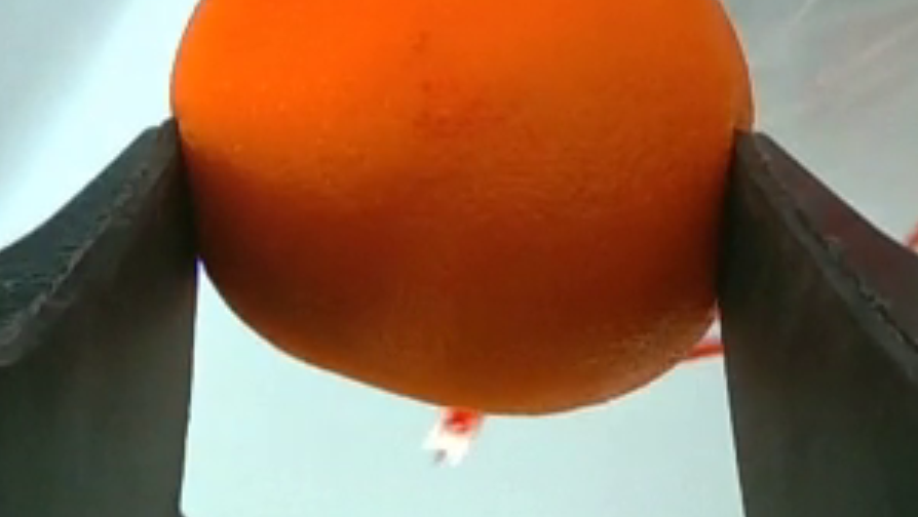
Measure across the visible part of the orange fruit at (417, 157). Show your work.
Physical size ≈ 6.3 cm
Edge pixels: (173, 116), (720, 209)
Size in pixels = sqrt((720 - 173)^2 + (209 - 116)^2) = 555 px
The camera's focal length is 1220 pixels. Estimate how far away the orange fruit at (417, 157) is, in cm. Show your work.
Distance = focal length * physical size / size in pixels = 1220 * 6.3 / 555 = 13.8 cm
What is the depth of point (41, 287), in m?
0.097
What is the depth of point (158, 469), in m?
0.120
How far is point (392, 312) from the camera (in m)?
0.132
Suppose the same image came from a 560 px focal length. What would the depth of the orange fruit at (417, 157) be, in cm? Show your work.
Distance = focal length * physical size / size in pixels = 560 * 6.3 / 555 = 6.4 cm
